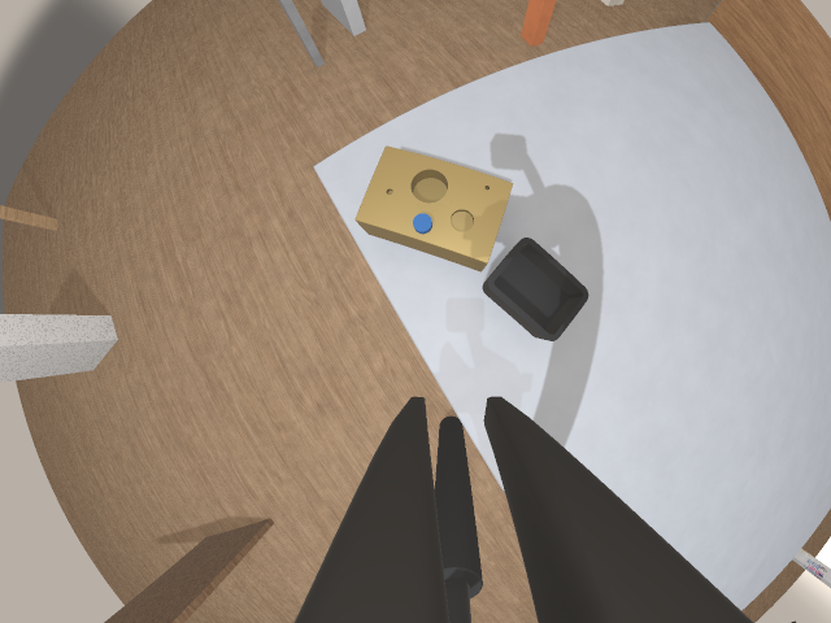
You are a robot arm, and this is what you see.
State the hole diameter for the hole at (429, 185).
approx. 42 mm
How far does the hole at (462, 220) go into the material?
approx. 7 mm
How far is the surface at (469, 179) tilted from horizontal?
approx. 0 deg
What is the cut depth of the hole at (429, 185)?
approx. 25 mm
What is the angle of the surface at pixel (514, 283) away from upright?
approx. 90 deg
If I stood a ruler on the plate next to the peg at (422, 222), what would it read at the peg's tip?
approx. 11 mm
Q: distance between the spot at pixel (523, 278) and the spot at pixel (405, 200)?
approx. 176 mm
